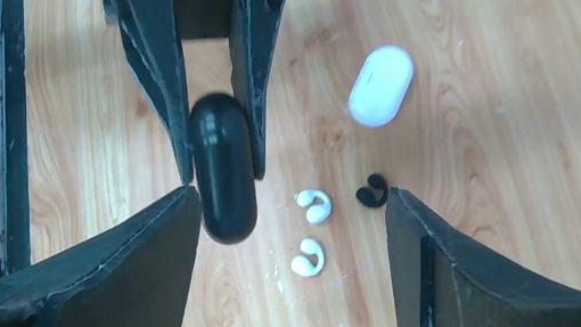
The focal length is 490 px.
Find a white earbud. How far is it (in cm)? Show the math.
Pixel: (302, 266)
Opposite edges: (301, 276), (318, 241)
Size in pixels = sqrt((318 - 301)^2 + (276 - 241)^2) = 39 px
Physical size: about 2.9 cm
Distance from the camera = focal length * physical size / size in pixels = 490 * 2.9 / 39 = 36.4 cm
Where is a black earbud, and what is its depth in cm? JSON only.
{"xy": [373, 199], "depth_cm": 37.2}
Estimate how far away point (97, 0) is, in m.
0.478
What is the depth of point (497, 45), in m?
0.397
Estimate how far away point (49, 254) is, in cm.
41.6
